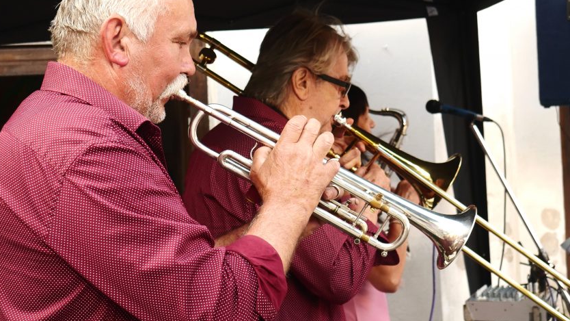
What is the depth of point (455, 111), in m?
3.34
